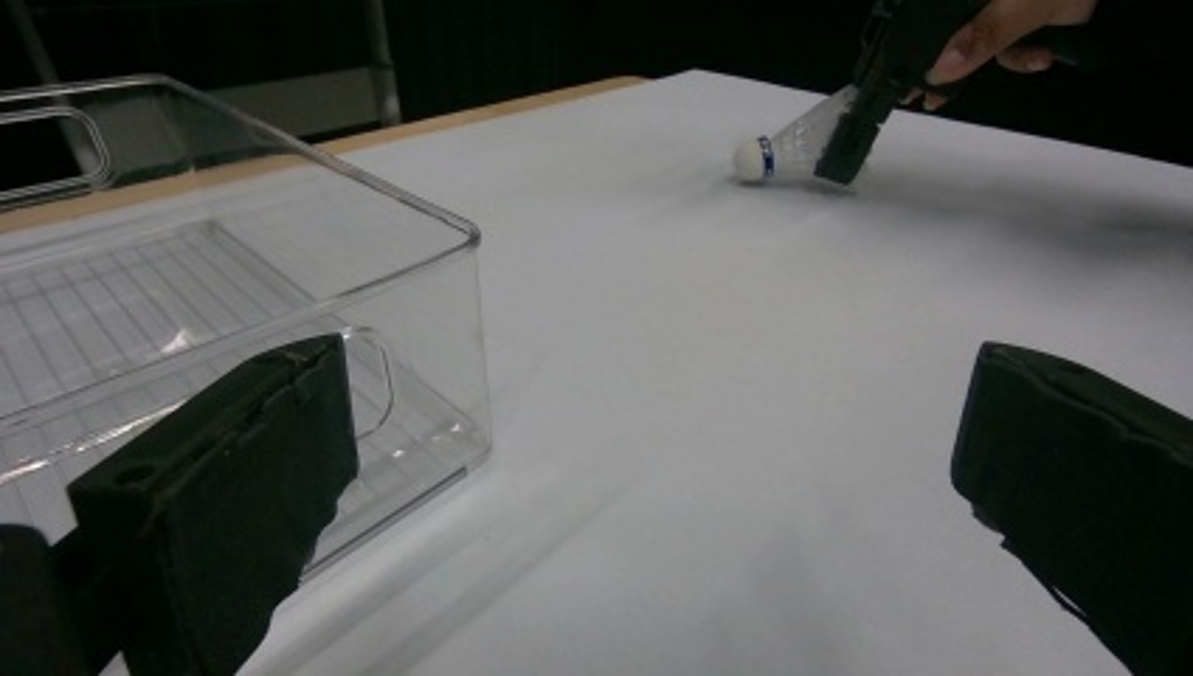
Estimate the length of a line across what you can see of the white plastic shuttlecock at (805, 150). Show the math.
Actual size ≈ 3.2 cm
Opposite edges: (791, 124), (815, 168)
Size in the image = √((815 - 791)² + (168 - 124)²) = 50 px
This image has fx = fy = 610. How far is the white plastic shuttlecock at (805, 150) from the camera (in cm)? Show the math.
Distance from the camera = focal length · actual size / size in the image = 610 · 3.2 / 50 = 39.0 cm
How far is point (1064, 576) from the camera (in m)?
0.071
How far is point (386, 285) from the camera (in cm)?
13.9
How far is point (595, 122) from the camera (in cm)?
50.8
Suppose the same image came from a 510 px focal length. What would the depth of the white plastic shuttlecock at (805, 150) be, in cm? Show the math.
Distance from the camera = focal length · actual size / size in the image = 510 · 3.2 / 50 = 32.6 cm
